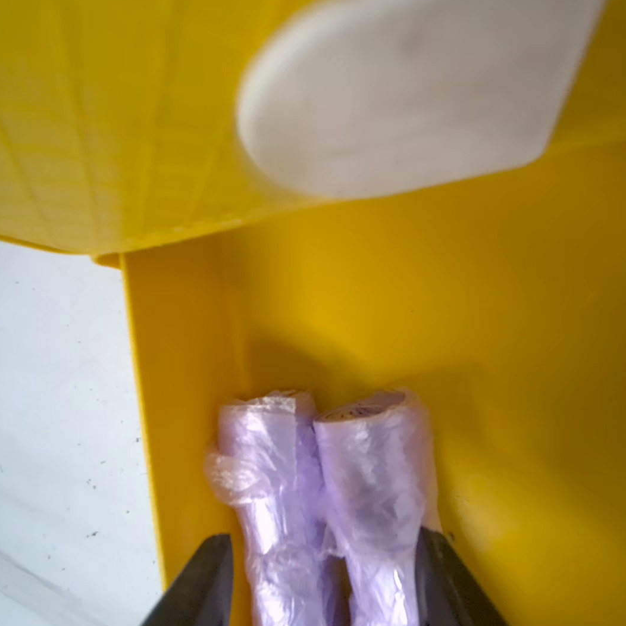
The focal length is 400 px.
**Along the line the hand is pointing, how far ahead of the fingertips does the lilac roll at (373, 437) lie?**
I'd say 0.031m.

